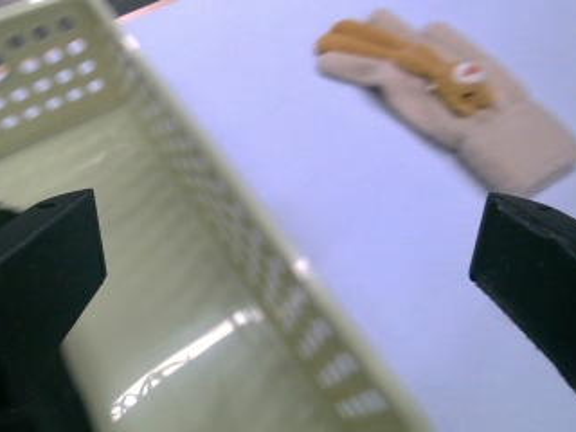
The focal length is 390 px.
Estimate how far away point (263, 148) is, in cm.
27.3
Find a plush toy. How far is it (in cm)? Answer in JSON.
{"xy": [454, 76], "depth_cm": 26.7}
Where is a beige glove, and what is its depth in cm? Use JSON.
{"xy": [513, 144], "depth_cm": 25.3}
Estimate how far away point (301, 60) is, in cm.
31.8
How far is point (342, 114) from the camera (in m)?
0.290
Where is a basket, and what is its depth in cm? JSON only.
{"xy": [213, 344], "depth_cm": 20.5}
